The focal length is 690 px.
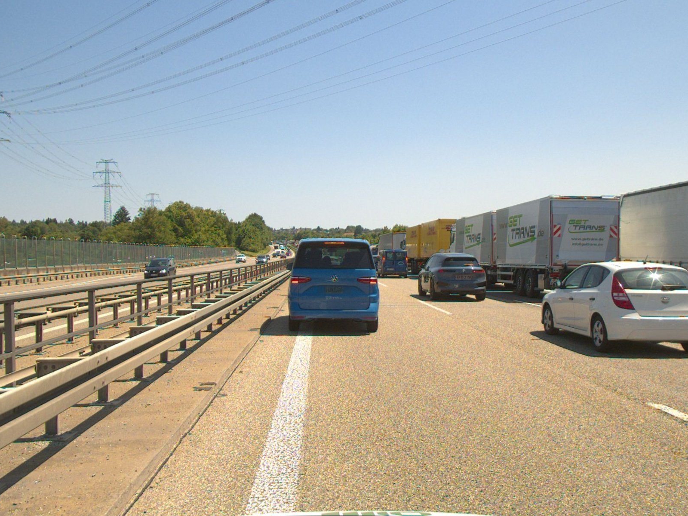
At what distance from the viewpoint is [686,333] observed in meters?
11.0

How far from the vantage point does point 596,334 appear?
12.1 meters

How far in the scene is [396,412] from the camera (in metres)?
6.96

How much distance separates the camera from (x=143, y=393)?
292 inches

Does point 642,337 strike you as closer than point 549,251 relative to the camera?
Yes

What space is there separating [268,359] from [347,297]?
353 cm

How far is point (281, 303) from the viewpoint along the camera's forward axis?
21.6 meters

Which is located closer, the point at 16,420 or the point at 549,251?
the point at 16,420

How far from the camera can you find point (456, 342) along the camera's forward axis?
502 inches

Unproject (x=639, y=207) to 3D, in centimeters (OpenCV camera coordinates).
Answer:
(1133, -186, 2671)

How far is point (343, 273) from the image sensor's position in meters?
13.8

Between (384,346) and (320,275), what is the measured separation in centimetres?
228

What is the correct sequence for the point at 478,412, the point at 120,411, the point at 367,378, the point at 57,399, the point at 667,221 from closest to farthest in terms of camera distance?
the point at 57,399 → the point at 120,411 → the point at 478,412 → the point at 367,378 → the point at 667,221

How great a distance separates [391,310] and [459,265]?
5.42 meters

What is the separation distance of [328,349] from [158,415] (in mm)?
5469

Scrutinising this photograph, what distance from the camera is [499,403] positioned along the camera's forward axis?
7.37 meters

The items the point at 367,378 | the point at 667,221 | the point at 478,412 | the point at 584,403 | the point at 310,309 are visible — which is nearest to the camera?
the point at 478,412

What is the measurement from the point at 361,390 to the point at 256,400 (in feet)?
4.30

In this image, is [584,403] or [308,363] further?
[308,363]

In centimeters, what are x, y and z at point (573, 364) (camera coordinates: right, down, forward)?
(334, 148, 1013)

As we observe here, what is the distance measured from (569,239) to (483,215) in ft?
33.5

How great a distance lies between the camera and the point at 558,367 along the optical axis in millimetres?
10083

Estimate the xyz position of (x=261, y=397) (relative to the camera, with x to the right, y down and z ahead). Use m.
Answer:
(-0.90, 1.46, 7.63)
